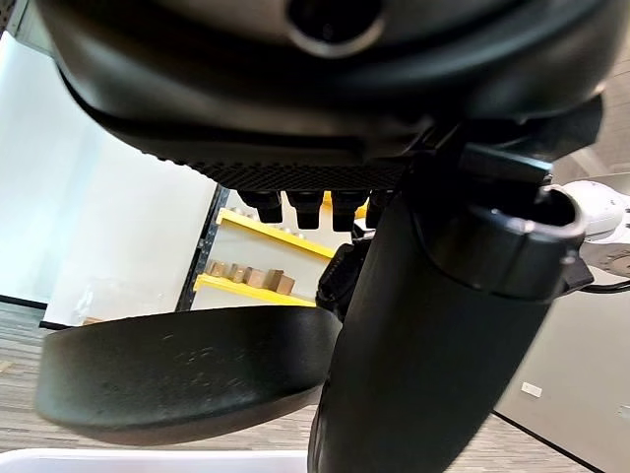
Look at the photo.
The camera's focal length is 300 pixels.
Next, the distance between the surface at (406, 314) and the surface at (518, 257). [centimeters]
2.7

If I'm looking through this camera, how far away is the surface at (419, 385), in centimeters?
7.7

Range to the surface at (518, 257), in centimeters?
6.1

What's the depth of the surface at (585, 221) in this frame, in centimeters?
6.7

Depth to the surface at (406, 314), please. [centimeters]
7.3

I'd like the distance from the camera to the surface at (47, 227). [centimeters]
181.0

